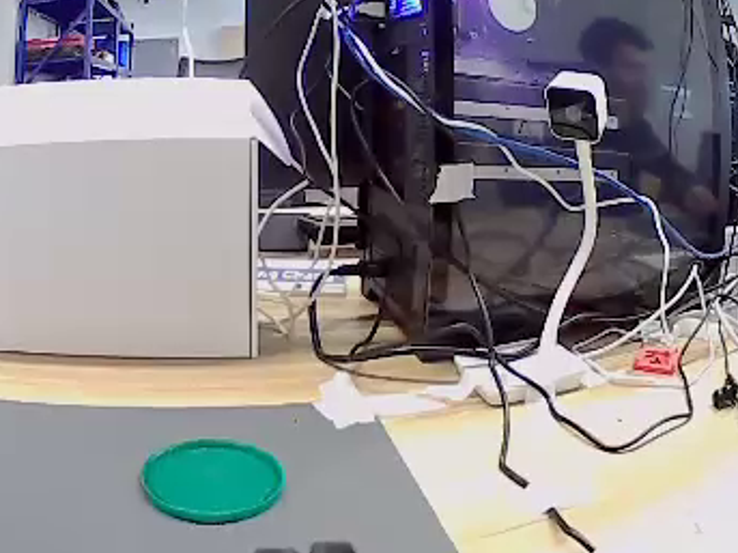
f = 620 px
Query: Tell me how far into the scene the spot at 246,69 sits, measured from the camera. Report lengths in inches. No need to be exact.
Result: 24 in.
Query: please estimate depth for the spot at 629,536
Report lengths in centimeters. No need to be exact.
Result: 27 cm.
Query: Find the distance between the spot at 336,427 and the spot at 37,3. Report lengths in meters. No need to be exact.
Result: 5.05 m.
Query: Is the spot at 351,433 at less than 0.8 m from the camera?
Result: Yes.
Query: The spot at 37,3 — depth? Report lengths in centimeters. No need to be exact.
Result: 397 cm.
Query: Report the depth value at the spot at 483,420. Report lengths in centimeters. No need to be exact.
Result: 43 cm.
